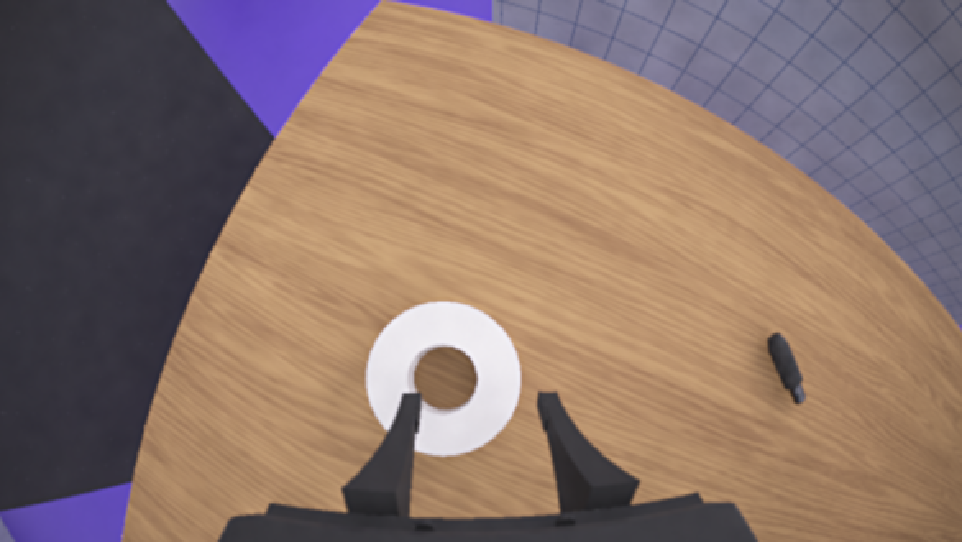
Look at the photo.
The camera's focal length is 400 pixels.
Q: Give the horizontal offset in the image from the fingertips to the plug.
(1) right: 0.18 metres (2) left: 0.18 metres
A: (1)
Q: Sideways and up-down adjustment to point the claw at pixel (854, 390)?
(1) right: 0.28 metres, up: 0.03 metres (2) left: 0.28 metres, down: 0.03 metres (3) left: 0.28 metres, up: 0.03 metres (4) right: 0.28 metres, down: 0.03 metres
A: (4)
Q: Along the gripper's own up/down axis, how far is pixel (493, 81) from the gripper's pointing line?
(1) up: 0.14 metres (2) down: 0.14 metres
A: (1)
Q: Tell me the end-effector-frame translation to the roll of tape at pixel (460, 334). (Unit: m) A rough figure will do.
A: left: 0.01 metres, up: 0.01 metres, forward: 0.03 metres
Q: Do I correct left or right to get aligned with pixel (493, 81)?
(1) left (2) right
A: (2)
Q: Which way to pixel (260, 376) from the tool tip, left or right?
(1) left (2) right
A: (1)
